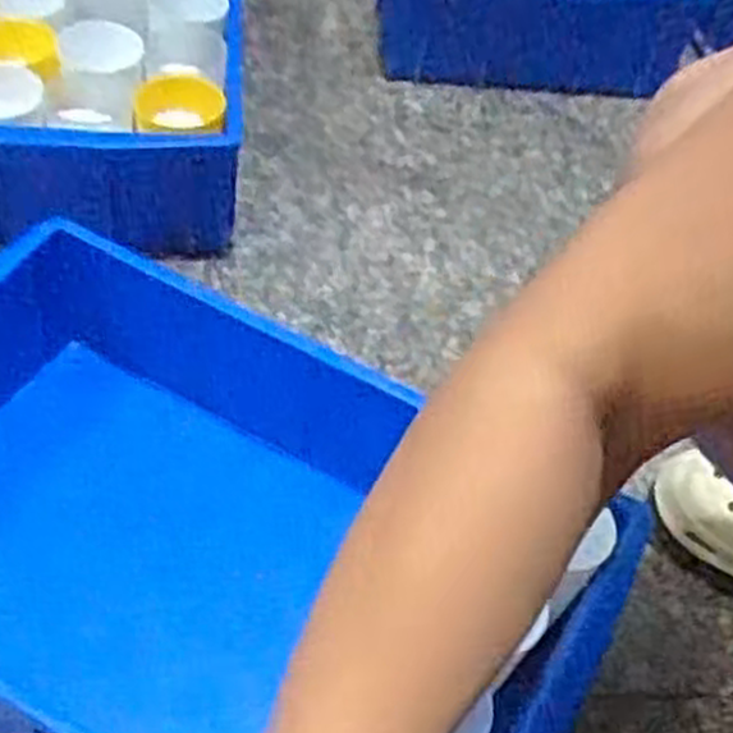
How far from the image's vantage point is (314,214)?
0.811m

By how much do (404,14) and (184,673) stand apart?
0.605 metres

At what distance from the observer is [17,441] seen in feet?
2.009

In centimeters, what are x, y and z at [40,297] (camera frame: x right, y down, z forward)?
(-20.1, -4.2, 60.1)

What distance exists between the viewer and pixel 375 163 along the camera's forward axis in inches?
34.60

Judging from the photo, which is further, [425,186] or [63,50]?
[425,186]

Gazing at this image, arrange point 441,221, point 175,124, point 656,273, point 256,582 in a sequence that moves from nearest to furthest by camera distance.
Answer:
point 656,273, point 256,582, point 175,124, point 441,221

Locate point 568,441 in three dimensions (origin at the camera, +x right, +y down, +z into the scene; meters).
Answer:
(0.056, 0.022, 0.287)

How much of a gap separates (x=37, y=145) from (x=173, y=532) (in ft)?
0.941

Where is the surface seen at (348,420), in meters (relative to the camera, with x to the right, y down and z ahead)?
(-0.013, 0.035, 0.627)

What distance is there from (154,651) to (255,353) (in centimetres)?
20.6

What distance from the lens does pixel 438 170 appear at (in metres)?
0.883

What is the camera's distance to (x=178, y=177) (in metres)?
0.733

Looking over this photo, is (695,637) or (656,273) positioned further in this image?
(695,637)

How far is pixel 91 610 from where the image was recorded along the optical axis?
0.541m

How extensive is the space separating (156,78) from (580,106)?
0.408 meters

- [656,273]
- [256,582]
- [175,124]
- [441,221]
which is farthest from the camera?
[441,221]

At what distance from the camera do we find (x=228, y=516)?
0.610m

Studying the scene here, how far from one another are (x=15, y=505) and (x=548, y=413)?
400 millimetres

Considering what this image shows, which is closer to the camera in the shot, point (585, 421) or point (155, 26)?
point (585, 421)

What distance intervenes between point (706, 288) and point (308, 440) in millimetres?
392

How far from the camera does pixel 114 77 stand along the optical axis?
2.409 ft

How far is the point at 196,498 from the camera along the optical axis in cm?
61.7
